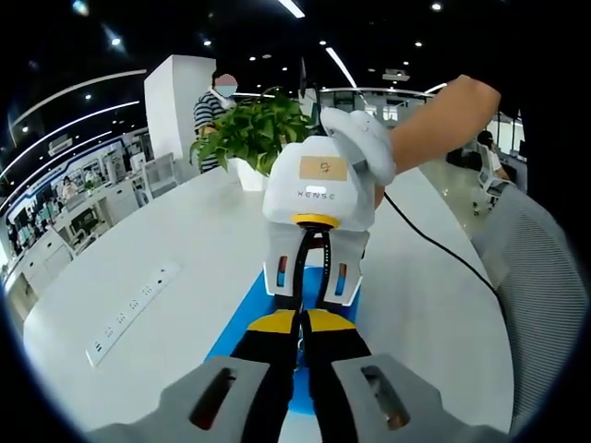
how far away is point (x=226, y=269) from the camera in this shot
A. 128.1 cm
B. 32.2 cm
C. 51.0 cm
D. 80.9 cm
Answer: B. 32.2 cm
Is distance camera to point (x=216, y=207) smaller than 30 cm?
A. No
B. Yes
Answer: A. No
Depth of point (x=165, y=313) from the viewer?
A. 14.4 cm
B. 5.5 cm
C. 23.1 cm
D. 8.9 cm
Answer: C. 23.1 cm
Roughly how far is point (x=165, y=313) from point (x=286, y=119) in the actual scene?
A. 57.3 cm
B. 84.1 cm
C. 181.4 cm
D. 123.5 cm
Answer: A. 57.3 cm
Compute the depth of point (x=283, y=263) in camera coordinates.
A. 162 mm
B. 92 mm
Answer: A. 162 mm
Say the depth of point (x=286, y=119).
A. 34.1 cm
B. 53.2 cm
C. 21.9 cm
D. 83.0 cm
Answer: B. 53.2 cm
